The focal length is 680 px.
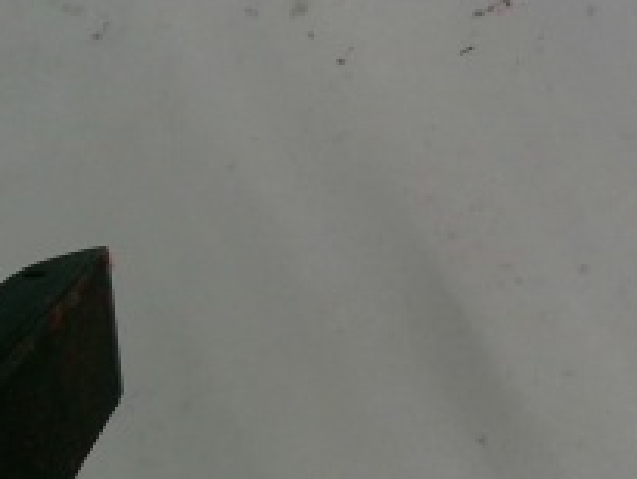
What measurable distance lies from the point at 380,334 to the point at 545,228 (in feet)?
0.207

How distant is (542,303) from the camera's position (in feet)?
0.704

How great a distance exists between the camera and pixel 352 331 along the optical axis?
223mm

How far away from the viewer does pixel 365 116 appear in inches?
8.73

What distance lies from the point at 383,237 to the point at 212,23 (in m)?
0.092

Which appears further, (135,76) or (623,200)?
(135,76)

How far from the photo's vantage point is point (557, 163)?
0.214 meters

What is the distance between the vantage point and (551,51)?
8.42 inches

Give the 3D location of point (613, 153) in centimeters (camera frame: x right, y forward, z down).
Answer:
(9.4, 21.1, -2.7)

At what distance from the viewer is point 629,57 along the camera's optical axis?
8.29 inches

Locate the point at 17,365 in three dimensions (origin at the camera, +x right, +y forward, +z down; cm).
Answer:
(-3.1, 7.0, 1.3)

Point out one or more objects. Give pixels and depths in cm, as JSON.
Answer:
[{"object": "scuffed white sheet", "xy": [386, 253], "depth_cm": 22.1}]

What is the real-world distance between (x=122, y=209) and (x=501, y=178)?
0.127 meters

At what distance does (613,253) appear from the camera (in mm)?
211

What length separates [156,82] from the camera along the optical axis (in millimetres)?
231

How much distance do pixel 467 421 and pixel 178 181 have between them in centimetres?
12.4
